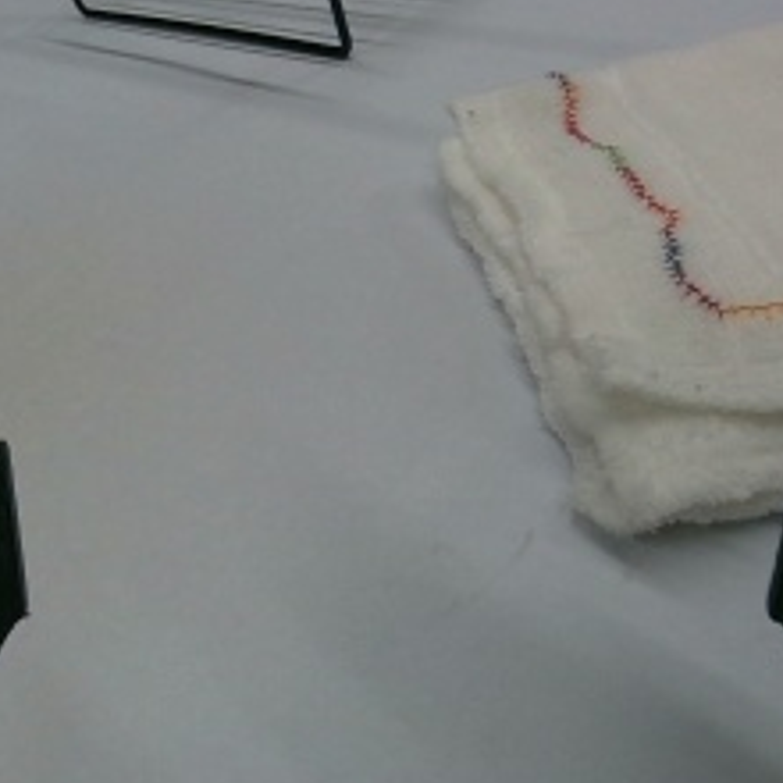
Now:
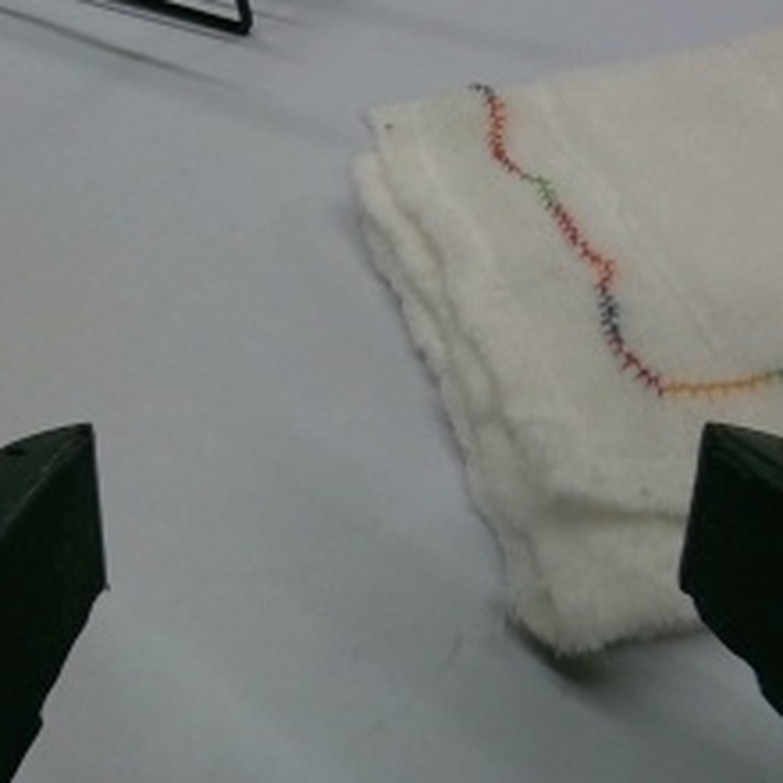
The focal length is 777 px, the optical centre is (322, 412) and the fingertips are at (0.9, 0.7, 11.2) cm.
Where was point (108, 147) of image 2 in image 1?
[224, 157]
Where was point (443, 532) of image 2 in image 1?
[515, 449]
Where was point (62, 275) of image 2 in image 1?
[180, 260]
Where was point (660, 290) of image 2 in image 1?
[722, 230]
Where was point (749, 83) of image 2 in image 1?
out of view
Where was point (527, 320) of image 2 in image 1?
[595, 262]
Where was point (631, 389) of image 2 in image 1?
[692, 313]
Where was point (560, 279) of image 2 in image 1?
[627, 227]
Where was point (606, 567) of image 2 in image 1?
[662, 453]
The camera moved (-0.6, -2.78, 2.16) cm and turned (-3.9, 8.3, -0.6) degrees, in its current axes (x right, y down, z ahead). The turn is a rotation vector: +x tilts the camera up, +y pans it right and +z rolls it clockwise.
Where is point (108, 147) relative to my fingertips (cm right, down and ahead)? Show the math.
Same point in image 1: (224, 157)
Lens distortion: small
Without the rotation = (224, 157) rotated by (3.9, -8.3, 0.6) degrees = (106, 87)
Parallax in y = 87 - 147 = -60 px
Pixels from centre = 87 - 412 = -325 px
Depth = (focal length * move down - pixels from centre * move ahead) / parallax = (777 * (-2.78) - (-325) * 2.16) / (-60) = (-2160.06 - (-702)) / (-60) = -1458.06 / (-60) = 24.3 cm
Right of the camera = (x - centre x) * depth / focal length = (108 - 322) * 24.3 / 777 = -6.7 cm
Down from the camera = (y - centre y) * depth / focal length = (147 - 412) * 24.3 / 777 = -8.3 cm
Offset = (right, down, depth) - fingertips = (-6.7, -8.3, 24.3) - (0.9, 0.7, 11.2) = (-7.6, -9.0, 13.1) cm
Between the fingers? no
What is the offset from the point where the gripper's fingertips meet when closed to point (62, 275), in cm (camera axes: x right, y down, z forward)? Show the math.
Same point in image 1: (180, 260)
Lens distortion: small
Without the rotation = (180, 260) rotated by (3.9, -8.3, 0.6) degrees = (58, 195)
Parallax in y = 195 - 275 = -80 px
Pixels from centre = 195 - 412 = -217 px
Depth = (focal length * move down - pixels from centre * move ahead) / parallax = (777 * (-2.78) - (-217) * 2.16) / (-80) = (-2160.06 - (-468.72)) / (-80) = -1691.34 / (-80) = 21.1 cm
Right of the camera = (x - centre x) * depth / focal length = (62 - 322) * 21.1 / 777 = -7.1 cm
Down from the camera = (y - centre y) * depth / focal length = (275 - 412) * 21.1 / 777 = -3.7 cm
Offset = (right, down, depth) - fingertips = (-7.1, -3.7, 21.1) - (0.9, 0.7, 11.2) = (-8.0, -4.4, 9.9) cm
Between the fingers? no
